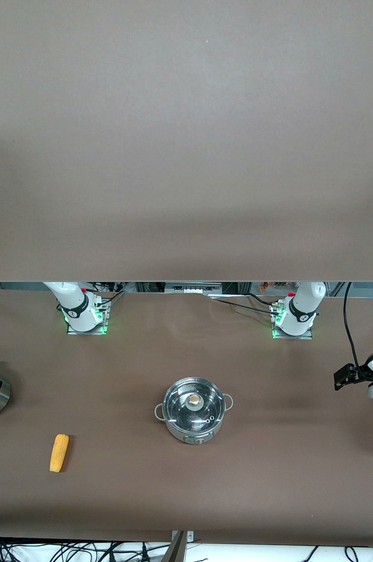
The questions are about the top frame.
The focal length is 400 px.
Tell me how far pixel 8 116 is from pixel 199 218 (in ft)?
0.995

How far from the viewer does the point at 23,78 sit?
1.887 feet

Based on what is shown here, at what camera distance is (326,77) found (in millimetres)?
542

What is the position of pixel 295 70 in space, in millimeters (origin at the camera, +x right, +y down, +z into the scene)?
(146, -92, 545)

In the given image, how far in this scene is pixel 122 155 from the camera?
1.857 ft

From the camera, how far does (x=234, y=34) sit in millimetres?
551

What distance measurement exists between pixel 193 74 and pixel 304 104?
15.5 cm

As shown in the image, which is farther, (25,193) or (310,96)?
(25,193)

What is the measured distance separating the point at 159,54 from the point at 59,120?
0.166 m

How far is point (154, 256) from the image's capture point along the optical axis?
565 millimetres

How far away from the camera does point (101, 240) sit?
1.873ft

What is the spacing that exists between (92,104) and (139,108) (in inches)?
2.60

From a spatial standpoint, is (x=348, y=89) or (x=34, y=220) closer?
(x=348, y=89)

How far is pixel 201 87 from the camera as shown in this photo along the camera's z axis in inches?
21.87

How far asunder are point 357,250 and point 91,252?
382 mm

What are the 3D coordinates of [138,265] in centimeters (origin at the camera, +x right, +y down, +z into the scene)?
(-7.0, 18.3, 56.7)

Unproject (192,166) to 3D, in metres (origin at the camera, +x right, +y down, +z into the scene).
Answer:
(0.009, 0.037, 0.558)

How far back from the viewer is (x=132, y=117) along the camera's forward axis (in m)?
0.564

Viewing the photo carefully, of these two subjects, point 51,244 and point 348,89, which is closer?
point 348,89

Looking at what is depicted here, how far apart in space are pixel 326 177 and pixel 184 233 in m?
0.214

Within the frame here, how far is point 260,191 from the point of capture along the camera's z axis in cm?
55.1
